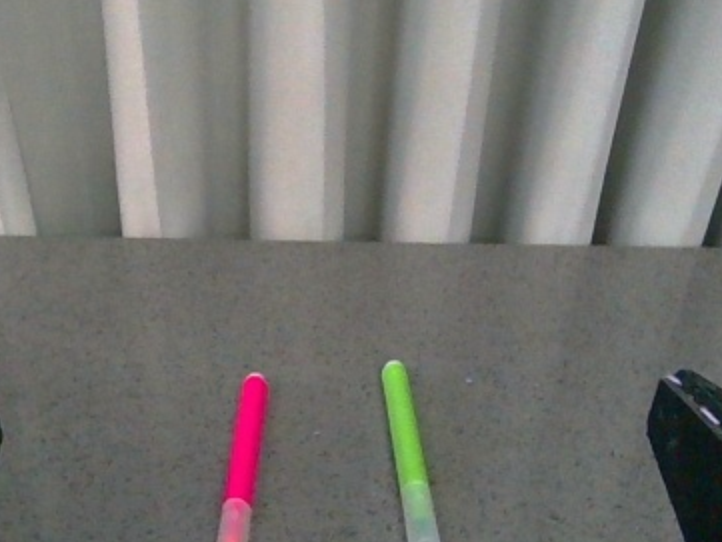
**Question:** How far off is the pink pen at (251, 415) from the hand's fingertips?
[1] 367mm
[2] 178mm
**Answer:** 1

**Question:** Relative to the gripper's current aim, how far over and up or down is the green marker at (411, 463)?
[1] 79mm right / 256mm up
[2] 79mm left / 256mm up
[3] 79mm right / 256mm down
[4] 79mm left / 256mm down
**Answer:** 3

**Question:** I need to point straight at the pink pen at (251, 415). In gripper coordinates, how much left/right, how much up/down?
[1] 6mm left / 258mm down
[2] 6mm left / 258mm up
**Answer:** 1

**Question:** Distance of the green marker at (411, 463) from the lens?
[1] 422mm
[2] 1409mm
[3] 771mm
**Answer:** 1

